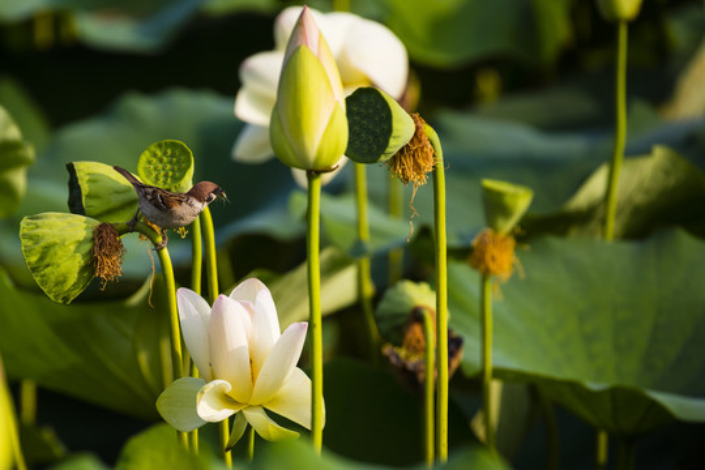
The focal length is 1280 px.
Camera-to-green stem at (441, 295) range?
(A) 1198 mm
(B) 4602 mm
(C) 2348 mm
(A) 1198 mm
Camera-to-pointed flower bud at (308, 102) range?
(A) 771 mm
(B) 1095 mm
(B) 1095 mm
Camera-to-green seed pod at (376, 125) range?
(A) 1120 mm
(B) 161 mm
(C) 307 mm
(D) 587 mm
(A) 1120 mm
